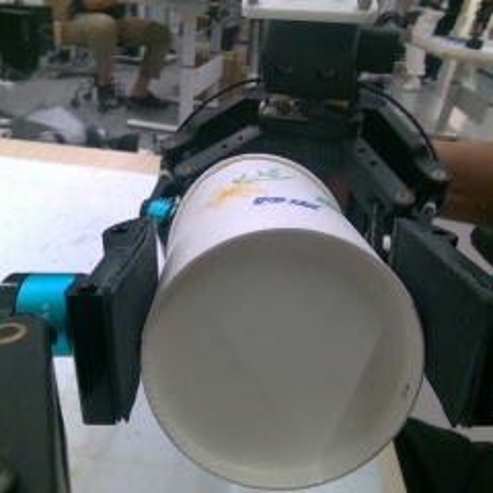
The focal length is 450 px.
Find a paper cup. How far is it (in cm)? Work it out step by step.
Pixel: (284, 350)
Endpoints: (157, 418), (370, 251)
Apparent size = √((370 − 157)² + (418 − 251)²) = 271 px
Physical size ≈ 5.2 cm
Depth = focal length × physical size / apparent size = 450 × 5.2 / 271 = 8.6 cm
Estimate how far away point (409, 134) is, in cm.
19.6
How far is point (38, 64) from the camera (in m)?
3.415
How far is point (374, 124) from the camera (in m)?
0.209
